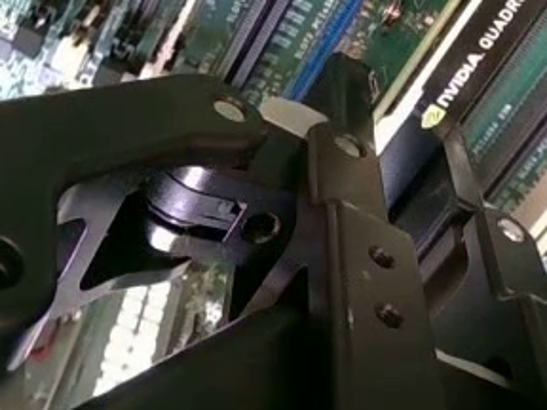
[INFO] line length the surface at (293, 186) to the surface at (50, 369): 11.0 centimeters
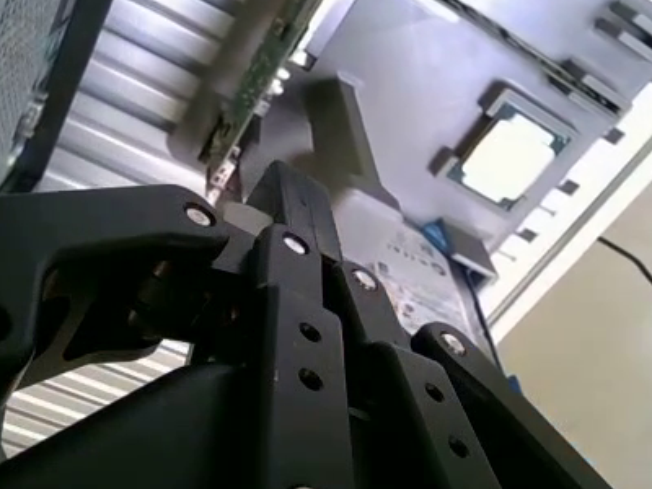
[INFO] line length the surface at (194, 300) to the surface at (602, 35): 32.1 centimeters
